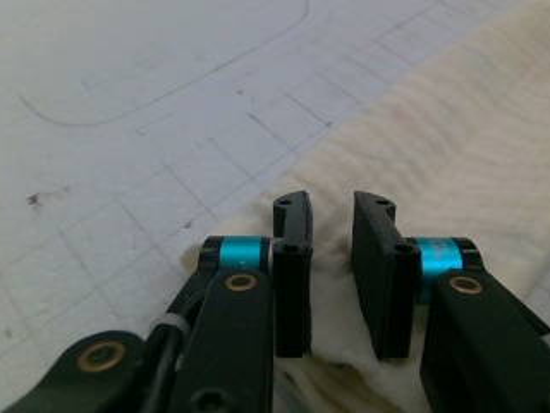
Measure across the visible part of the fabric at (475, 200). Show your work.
Real size ≈ 8.0 cm
Endpoints: (388, 93), (536, 274)
Size in pixels = √((536 - 388)² + (274 - 93)²) = 234 px
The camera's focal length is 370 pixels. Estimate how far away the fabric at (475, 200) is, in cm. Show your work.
Distance from the camera = focal length · real size / size in pixels = 370 · 8.0 / 234 = 12.6 cm
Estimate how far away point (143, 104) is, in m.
0.151
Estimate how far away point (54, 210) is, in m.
0.123
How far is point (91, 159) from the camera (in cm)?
13.5
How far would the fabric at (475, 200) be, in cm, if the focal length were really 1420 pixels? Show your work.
Distance from the camera = focal length · real size / size in pixels = 1420 · 8.0 / 234 = 48.5 cm
